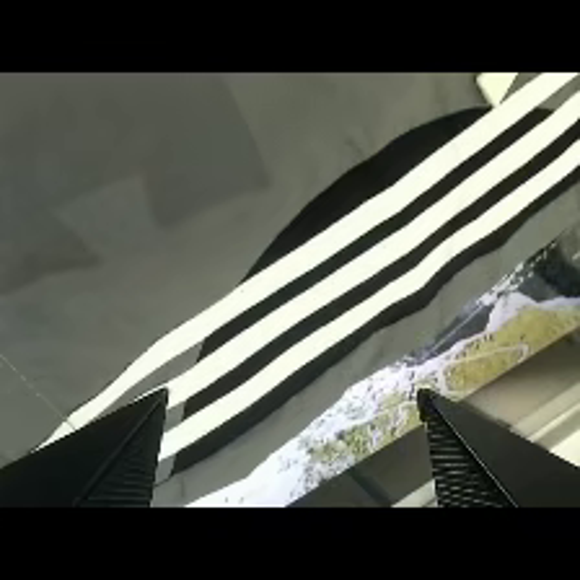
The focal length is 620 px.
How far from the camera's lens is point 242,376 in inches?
11.07

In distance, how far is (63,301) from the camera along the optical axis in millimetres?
238

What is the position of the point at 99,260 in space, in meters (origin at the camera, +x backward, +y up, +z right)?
(-0.239, 0.015, -0.066)

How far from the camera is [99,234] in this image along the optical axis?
0.236 meters

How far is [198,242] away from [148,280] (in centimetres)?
2.5

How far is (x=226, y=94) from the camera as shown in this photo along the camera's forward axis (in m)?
0.238

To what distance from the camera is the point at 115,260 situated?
0.241m

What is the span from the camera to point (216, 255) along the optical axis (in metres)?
0.257

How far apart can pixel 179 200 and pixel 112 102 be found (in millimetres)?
44

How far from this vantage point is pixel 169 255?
24.9 centimetres

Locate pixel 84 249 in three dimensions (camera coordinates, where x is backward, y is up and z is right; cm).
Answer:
(-23.5, 1.9, -7.1)

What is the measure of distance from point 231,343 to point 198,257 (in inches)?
1.68

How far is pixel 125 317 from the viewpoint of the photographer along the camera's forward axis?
0.820ft

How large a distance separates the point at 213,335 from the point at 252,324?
0.060ft

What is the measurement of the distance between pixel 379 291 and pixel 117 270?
0.408 feet

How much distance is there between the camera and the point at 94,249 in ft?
0.778

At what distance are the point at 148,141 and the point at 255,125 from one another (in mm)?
43

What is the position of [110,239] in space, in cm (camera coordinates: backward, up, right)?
(-23.8, 2.3, -6.1)
